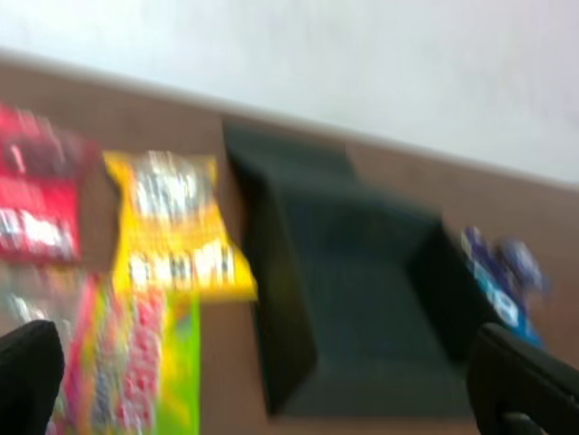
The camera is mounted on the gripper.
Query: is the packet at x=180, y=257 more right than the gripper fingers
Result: No.
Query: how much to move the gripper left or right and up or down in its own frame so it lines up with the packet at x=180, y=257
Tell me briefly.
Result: You'd move 65 mm to the left and 135 mm down.
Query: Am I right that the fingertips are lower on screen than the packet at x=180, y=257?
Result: Yes.
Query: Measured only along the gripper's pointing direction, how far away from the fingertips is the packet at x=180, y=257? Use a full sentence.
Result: The axial distance from the jaws to the packet at x=180, y=257 is 226 mm.
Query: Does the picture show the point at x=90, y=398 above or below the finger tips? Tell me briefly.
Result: The point at x=90, y=398 appears below the finger tips in the picture.
